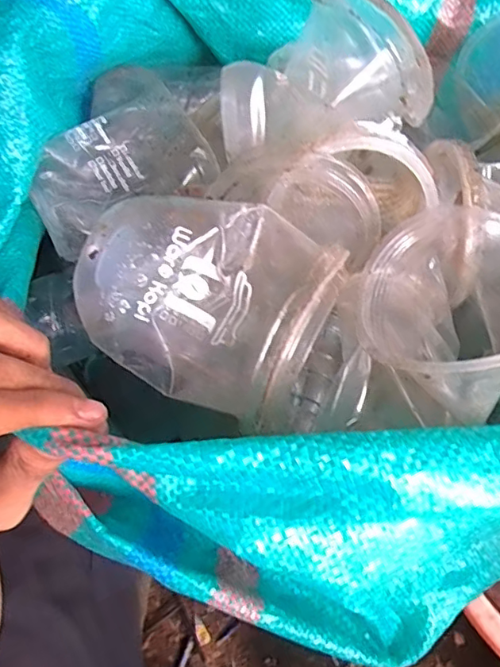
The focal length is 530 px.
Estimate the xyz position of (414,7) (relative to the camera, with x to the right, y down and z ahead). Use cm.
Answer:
(11.2, -22.3, 36.4)

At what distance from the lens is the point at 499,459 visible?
0.185 m

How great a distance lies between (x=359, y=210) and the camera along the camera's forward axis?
25.7cm

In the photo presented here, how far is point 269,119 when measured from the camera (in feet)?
0.865

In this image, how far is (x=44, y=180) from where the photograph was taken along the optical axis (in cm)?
29.8

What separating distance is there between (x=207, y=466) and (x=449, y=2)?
360 millimetres

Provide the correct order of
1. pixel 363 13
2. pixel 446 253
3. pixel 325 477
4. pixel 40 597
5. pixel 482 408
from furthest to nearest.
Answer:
pixel 40 597, pixel 446 253, pixel 363 13, pixel 482 408, pixel 325 477

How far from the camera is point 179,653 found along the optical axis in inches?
31.84

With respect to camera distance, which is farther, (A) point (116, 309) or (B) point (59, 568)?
(B) point (59, 568)

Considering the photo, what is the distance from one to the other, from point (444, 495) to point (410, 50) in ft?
0.610

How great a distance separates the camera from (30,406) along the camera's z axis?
0.610 feet

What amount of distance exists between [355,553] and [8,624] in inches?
14.57

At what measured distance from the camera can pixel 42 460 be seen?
0.644ft

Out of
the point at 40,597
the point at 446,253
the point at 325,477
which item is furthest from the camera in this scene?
the point at 40,597

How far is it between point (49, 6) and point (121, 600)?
48.8 cm

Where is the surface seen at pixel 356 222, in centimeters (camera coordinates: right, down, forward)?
(5.1, -5.3, 25.7)

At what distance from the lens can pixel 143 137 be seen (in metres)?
0.321

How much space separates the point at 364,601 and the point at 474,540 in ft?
0.240

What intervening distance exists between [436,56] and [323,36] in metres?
0.200

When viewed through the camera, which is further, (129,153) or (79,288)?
(129,153)

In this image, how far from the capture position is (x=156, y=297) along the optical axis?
0.231 m

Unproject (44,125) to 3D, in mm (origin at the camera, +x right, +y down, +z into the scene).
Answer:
(-112, -114, 290)

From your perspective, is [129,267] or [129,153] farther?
[129,153]
